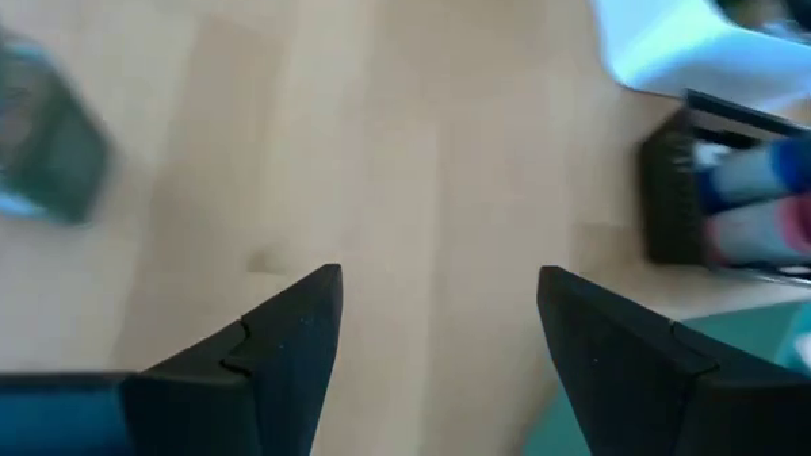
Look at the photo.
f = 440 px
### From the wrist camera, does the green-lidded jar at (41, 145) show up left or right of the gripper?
left

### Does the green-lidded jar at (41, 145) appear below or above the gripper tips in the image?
above

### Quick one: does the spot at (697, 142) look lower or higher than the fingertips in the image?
higher

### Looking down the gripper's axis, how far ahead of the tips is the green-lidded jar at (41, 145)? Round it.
about 3 cm

